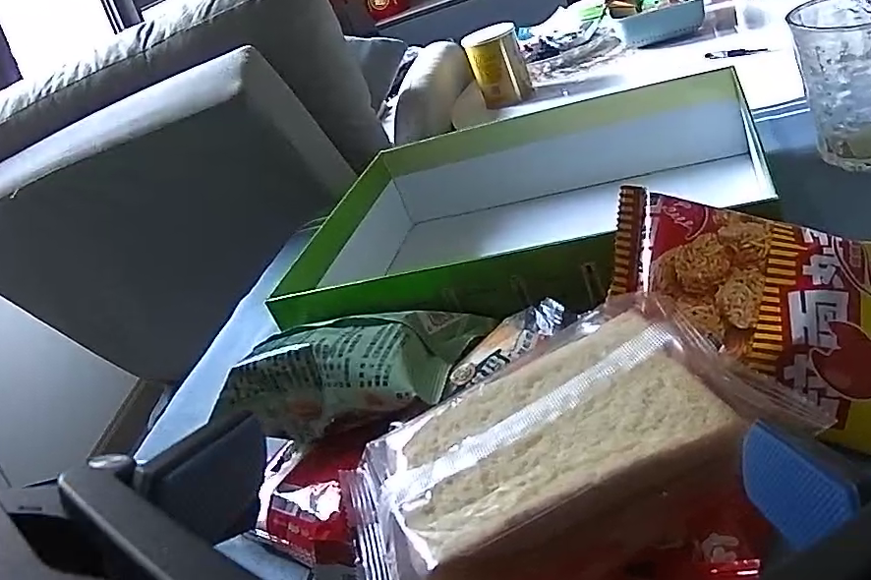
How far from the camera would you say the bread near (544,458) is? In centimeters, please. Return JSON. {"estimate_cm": 20.2}
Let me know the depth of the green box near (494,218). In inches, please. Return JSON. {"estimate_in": 20.5}
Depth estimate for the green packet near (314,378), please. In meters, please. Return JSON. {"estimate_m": 0.300}
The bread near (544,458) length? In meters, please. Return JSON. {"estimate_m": 0.094}
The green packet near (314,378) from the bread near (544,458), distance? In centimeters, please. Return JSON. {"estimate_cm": 13.5}
